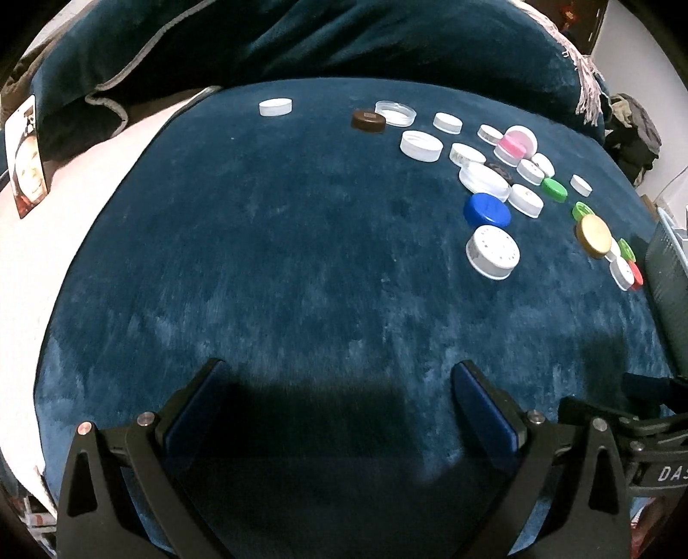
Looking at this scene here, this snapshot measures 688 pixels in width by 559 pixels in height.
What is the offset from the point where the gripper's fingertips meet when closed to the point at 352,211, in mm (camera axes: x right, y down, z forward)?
(5, -76, 10)

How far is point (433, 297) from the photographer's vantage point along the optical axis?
0.117 m

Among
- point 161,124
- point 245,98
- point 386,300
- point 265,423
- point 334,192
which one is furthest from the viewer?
point 245,98

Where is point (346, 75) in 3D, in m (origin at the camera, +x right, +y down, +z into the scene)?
(0.005, -0.332, 0.317)

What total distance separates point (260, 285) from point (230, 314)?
0.73 inches

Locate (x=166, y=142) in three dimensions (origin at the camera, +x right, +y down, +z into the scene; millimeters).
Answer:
(-168, -137, 182)

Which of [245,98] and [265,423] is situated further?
[245,98]

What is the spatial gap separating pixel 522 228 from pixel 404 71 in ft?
1.149

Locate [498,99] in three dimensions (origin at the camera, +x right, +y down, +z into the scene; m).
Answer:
(0.310, -0.374, 0.358)

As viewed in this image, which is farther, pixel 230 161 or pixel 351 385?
pixel 230 161

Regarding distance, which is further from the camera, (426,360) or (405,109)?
(405,109)

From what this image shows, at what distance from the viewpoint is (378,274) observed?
0.397 ft

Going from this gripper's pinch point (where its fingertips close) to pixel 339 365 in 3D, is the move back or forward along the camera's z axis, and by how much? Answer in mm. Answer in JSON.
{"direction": "back", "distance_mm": 32}

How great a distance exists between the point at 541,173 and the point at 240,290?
0.284 m

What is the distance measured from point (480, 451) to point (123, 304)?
0.178 m

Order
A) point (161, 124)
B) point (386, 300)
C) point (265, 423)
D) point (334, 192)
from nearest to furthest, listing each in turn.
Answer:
1. point (265, 423)
2. point (386, 300)
3. point (334, 192)
4. point (161, 124)

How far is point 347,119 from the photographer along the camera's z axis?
210 mm

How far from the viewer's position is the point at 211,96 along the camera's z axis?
0.853 ft

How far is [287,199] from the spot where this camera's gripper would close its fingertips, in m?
0.090

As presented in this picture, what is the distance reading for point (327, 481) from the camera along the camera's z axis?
7.5cm

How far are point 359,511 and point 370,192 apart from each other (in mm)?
160

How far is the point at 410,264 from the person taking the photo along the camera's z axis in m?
0.125

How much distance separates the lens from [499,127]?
0.883 feet

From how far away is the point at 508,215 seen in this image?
5.35 inches

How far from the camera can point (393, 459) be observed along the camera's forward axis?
8.1 cm

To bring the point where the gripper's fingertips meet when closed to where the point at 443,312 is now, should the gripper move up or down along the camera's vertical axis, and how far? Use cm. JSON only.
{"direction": "up", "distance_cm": 2.3}

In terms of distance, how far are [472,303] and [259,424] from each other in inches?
4.22
